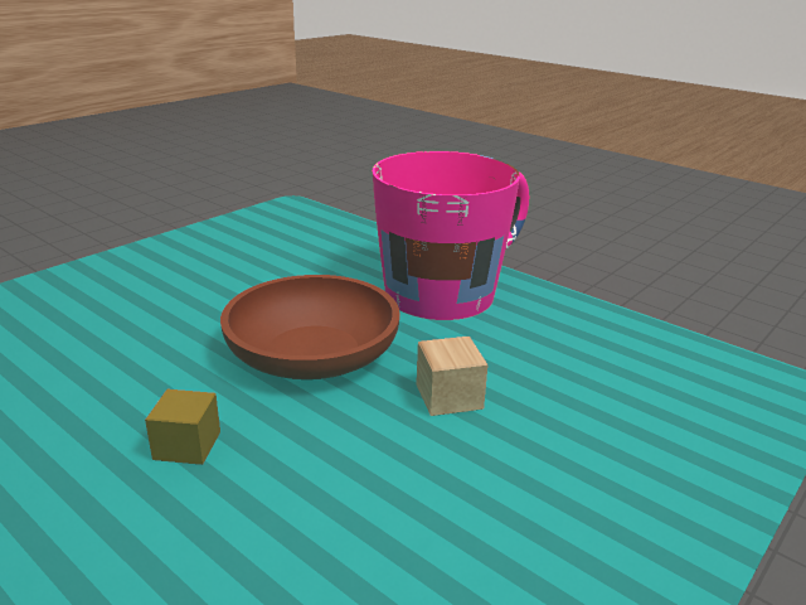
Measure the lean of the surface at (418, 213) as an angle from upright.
4°
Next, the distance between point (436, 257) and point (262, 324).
10.0 centimeters
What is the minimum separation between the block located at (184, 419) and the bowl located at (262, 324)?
3.1 centimeters
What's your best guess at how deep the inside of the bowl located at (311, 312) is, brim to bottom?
2.1 centimeters
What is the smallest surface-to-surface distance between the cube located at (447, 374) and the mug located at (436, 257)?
5.7 centimeters
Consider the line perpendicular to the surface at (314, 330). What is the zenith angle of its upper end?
2°
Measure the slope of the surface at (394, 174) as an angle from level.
86°
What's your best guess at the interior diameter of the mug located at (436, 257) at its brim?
8.0 centimeters
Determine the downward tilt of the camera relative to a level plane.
28°
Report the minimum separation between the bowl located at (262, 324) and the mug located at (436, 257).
1.8 centimeters
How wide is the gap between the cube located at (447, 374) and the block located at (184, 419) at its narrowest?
9.3 centimeters
